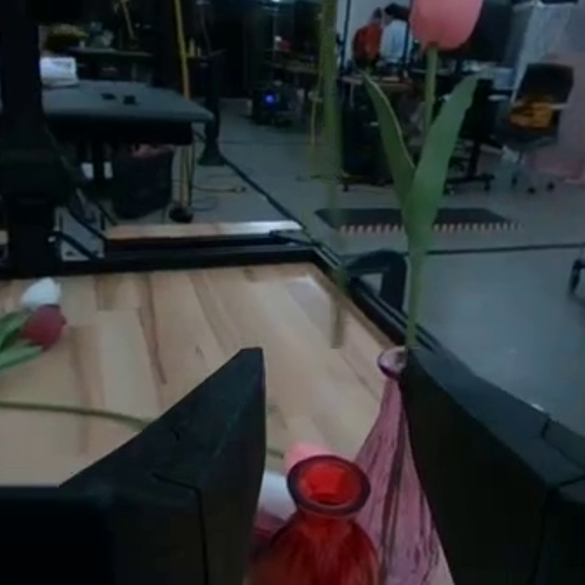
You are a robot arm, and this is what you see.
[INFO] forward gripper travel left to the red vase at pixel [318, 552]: 8.8 cm
